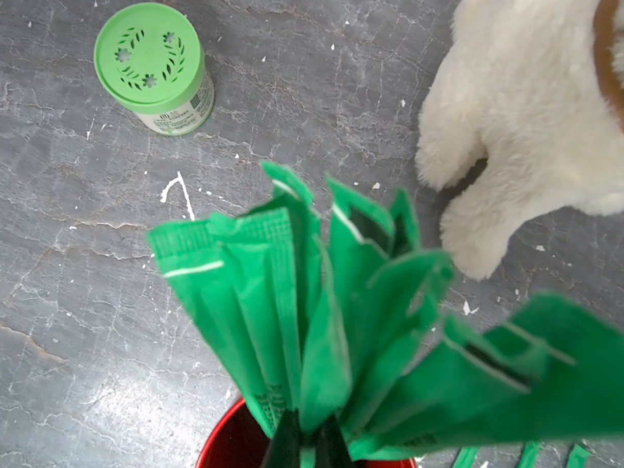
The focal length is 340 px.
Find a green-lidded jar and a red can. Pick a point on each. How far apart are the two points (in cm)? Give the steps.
Green-lidded jar: pixel (148, 54), depth ≈ 22.1 cm
Red can: pixel (230, 462), depth ≈ 15.5 cm
Gap in the image plane ≈ 21.5 cm
Depth gap = 22.1 - 15.5 = 6.6 cm
Straight-line distance = √(gap in the image plane² + depth gap²) = √(21.5² + 6.6²) = 22.5 cm
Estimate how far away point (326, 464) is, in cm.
7.3
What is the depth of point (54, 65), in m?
0.27
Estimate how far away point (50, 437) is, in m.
0.24
